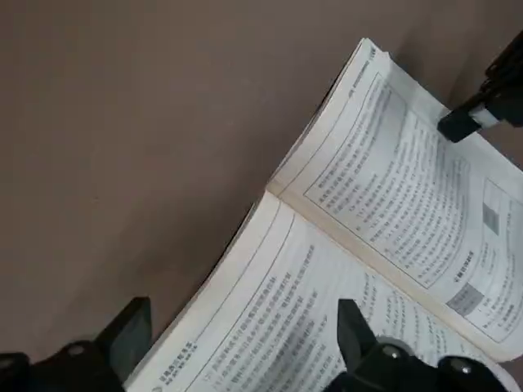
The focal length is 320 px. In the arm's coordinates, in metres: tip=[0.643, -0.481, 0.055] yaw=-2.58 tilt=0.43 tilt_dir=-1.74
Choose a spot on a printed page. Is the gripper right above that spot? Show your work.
Printed page: at (427, 207)
Spot straight below the gripper: (240, 299)
Gap right in the image: about 0.139 m
Gap up in the image: about 0.059 m
Image right, in the arm's axes = (cos(yaw), sin(yaw)) = (cos(-2.58), sin(-2.58)) = (-0.846, -0.533)
Image up, in the arm's axes = (-sin(yaw), cos(yaw)) = (0.533, -0.846)
Move = gap right * image right + gap up * image up = 0.139 * (-0.846, -0.533) + 0.059 * (0.533, -0.846) = (-0.086, -0.124) m
New position = tip + move = (0.643, -0.481) + (-0.086, -0.124) = (0.557, -0.605) m
Distance to move = sqrt((-0.086)^2 + (-0.124)^2) = 0.151 m
Lined up (within 0.02 m)? 0.151 >= 0.02, so no
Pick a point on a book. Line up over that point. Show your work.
Book: at (380, 214)
Spot straight below the gripper: (240, 299)
Gap right in the image: about 0.100 m
Gap up in the image: about 0.053 m
Image right, in the arm's axes = (cos(yaw), sin(yaw)) = (cos(-2.58), sin(-2.58)) = (-0.846, -0.533)
Image up, in the arm's axes = (-sin(yaw), cos(yaw)) = (0.533, -0.846)
Move = gap right * image right + gap up * image up = 0.100 * (-0.846, -0.533) + 0.053 * (0.533, -0.846) = (-0.056, -0.098) m
New position = tip + move = (0.643, -0.481) + (-0.056, -0.098) = (0.587, -0.579) m
Distance to move = sqrt((-0.056)^2 + (-0.098)^2) = 0.113 m
Lined up already (within 0.02 m)? 0.113 >= 0.02, so no
